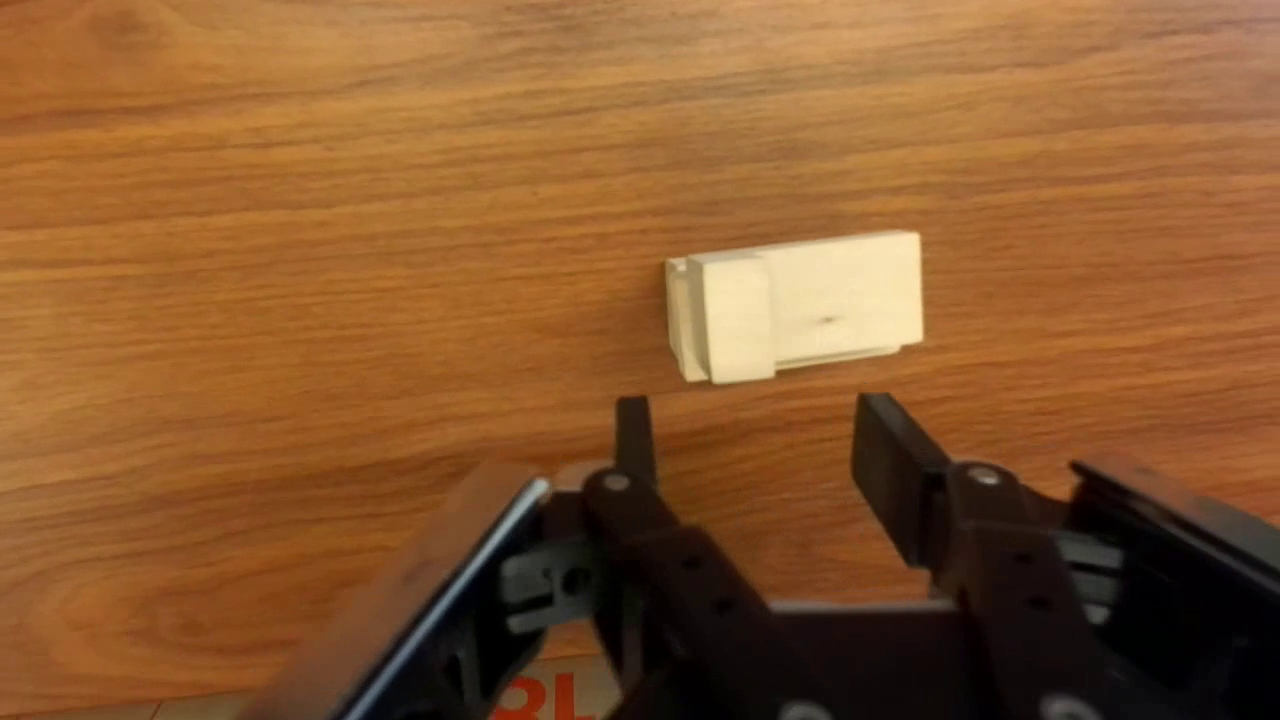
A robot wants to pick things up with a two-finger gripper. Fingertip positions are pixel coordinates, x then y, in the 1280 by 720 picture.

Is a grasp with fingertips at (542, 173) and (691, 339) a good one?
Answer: No

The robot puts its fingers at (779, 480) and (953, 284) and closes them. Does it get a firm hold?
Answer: No

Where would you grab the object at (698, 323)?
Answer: [[764, 205], [790, 381]]

